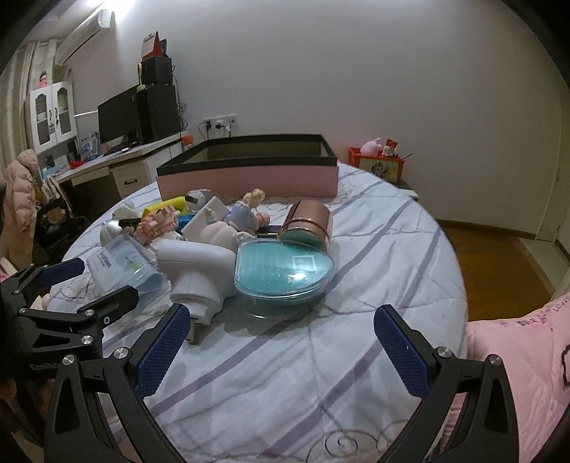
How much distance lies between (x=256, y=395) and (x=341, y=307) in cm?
8.4

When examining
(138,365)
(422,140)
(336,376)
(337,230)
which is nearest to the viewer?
(138,365)

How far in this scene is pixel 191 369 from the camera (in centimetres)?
11.1

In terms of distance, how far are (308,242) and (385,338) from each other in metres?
0.095

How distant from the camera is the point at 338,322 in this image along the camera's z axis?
0.452 ft

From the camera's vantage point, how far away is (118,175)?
0.981m

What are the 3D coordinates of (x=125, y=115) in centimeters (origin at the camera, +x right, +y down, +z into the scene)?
(-112.0, -92.9, 109.1)

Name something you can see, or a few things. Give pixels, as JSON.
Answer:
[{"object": "clear lid", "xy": [284, 272]}]

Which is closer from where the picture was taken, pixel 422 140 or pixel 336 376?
pixel 336 376

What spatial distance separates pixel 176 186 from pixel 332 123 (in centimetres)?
122.8

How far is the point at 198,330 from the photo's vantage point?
0.136 metres

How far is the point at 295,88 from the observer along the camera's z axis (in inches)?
43.38

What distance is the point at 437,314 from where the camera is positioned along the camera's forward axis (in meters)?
0.130

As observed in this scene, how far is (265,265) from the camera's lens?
0.483ft

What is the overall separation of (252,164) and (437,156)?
5.162 ft

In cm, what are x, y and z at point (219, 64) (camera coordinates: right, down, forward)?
(-39.3, -115.8, 102.5)

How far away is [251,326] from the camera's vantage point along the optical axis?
139 millimetres

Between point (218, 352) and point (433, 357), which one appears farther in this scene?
point (218, 352)
